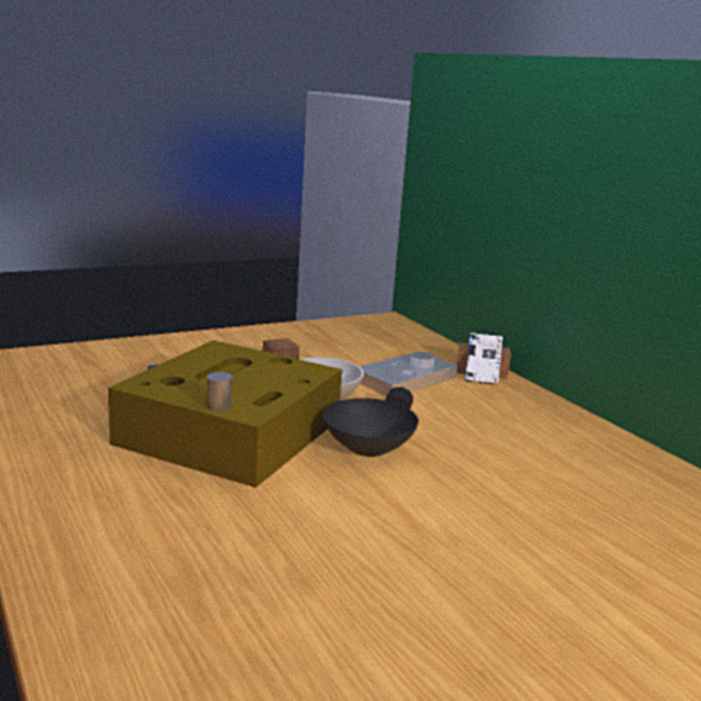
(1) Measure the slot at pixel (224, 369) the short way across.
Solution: 38 millimeters.
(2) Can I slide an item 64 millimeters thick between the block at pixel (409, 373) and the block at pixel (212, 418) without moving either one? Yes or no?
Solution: Yes.
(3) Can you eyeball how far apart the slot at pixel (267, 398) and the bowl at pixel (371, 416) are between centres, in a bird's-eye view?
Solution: 131 millimeters.
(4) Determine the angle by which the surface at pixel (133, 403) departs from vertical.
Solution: 1°.
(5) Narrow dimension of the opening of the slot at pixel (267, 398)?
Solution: 19 millimeters.
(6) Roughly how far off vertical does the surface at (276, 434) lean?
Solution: 0°.
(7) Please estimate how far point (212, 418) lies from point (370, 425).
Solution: 232 millimeters.
